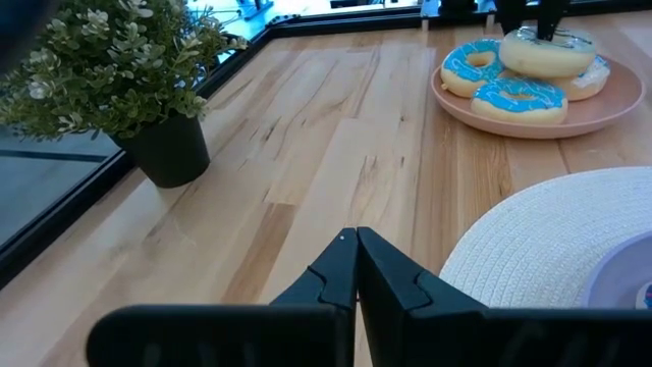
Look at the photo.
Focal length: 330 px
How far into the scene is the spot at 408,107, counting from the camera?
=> Roughly 0.389 meters.
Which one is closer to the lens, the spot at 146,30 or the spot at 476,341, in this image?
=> That would be the spot at 476,341.
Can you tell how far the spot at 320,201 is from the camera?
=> Its depth is about 0.291 meters.
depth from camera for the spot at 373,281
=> I'd say 0.080 meters.
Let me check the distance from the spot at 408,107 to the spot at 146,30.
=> Around 0.273 meters.
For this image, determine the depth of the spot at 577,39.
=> Estimated at 0.314 meters.
